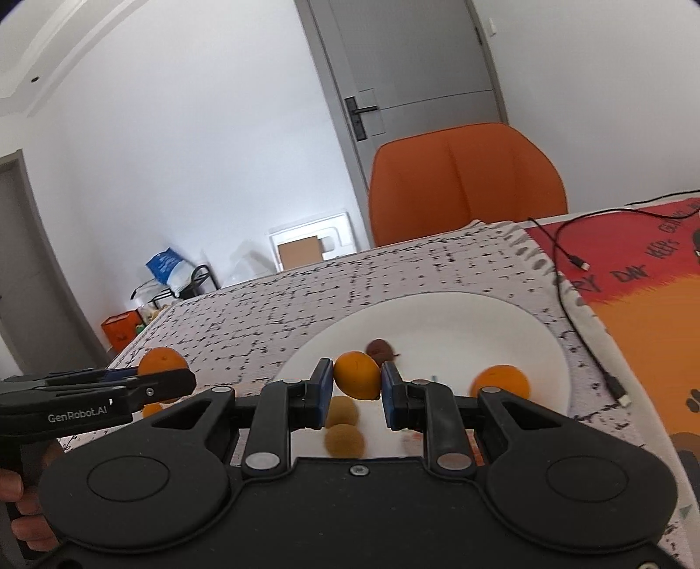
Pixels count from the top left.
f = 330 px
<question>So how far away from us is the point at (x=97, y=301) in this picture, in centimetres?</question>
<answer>209.3 cm</answer>
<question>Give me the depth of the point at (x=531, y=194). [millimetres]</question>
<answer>658 mm</answer>
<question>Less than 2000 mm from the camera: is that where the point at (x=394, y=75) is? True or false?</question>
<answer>true</answer>
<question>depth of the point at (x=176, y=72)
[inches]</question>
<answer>53.3 in</answer>
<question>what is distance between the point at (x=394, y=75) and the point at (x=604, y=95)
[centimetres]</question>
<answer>104.6 cm</answer>
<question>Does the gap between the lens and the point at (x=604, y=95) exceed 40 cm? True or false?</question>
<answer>true</answer>
